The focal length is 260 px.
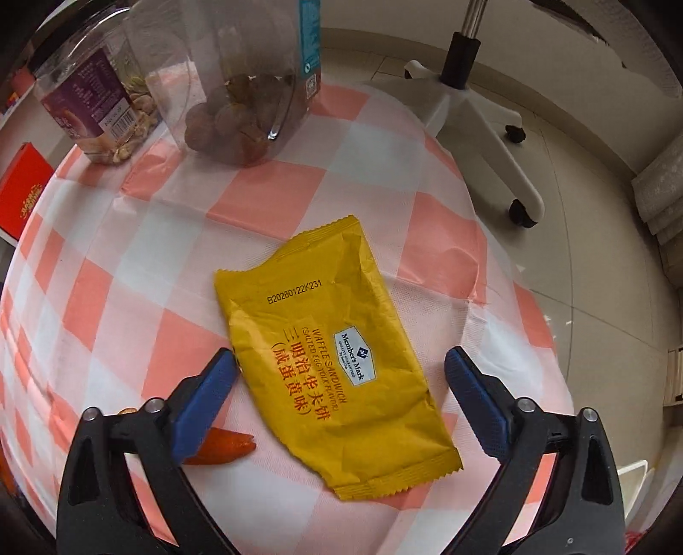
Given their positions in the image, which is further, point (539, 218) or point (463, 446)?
point (539, 218)

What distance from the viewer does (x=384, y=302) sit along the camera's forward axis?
10.7 centimetres

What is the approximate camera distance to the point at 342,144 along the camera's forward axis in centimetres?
16.0

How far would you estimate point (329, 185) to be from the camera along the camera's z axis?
0.481ft

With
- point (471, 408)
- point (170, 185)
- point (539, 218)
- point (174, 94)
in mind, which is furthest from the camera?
point (539, 218)

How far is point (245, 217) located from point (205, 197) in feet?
0.12

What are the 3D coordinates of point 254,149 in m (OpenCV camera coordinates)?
(-0.055, -0.082, 0.146)

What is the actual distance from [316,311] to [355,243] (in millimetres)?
34

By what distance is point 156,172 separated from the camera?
5.90 inches

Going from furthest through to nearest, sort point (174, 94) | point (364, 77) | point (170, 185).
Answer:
1. point (364, 77)
2. point (170, 185)
3. point (174, 94)

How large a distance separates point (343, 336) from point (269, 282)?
0.131 ft

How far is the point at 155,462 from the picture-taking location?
4.2 cm

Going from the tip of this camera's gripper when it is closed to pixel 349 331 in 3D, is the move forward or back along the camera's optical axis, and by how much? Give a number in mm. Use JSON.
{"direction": "back", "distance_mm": 21}

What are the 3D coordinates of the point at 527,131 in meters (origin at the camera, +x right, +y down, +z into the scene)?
(0.593, -0.471, 0.580)

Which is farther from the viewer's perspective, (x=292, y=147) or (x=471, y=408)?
(x=292, y=147)

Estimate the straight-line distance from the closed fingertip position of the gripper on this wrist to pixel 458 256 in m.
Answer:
0.08

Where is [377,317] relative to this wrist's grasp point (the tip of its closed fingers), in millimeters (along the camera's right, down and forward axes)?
(13, -21, -23)

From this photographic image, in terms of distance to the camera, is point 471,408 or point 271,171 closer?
point 471,408

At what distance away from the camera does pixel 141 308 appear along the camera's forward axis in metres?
0.12

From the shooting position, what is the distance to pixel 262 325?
0.360 feet

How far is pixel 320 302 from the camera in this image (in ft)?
0.37

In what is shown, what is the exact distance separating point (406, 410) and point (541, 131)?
995mm

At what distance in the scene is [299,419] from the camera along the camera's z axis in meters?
0.10

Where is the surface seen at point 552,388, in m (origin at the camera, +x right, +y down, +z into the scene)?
(0.134, 0.070, 0.116)

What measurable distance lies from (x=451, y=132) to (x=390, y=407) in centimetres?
64.1

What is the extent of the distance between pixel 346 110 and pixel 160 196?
0.499ft

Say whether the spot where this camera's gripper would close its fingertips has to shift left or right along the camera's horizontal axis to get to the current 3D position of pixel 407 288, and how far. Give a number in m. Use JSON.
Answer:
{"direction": "right", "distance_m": 0.031}
